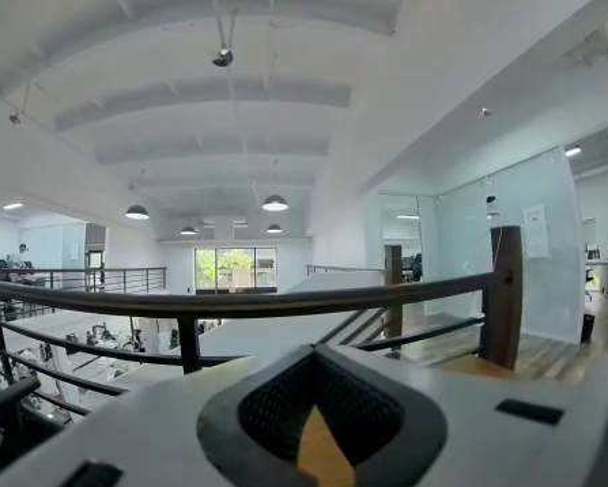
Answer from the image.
Q1. At what distance from the camera does pixel (233, 313) appear? Use feet.
A1. approximately 2.1 feet

Q2. Judging from the image, how far is pixel (147, 108) from pixel (325, 282)? Use feet.
A2. approximately 14.0 feet

Q3. From where this photo was taken, how far away is pixel (147, 108)? Use feet.
A3. approximately 9.3 feet

Q4. Tell me the distance from the camera to pixel (192, 246). Use feet.
A4. approximately 19.4 feet

Q5. Report the depth value at pixel (321, 101). Use feet.
A5. approximately 10.8 feet

Q6. How far is pixel (233, 313) to pixel (313, 140)? Use feet.
A6. approximately 16.0 feet

Q7. Say which is more distant from the camera: pixel (325, 282) or pixel (313, 140).
A7. pixel (313, 140)

Q8. Estimate, in the real 3D scene, the distance from pixel (192, 246) to pixel (333, 282). Use feet.
A8. approximately 17.0 feet

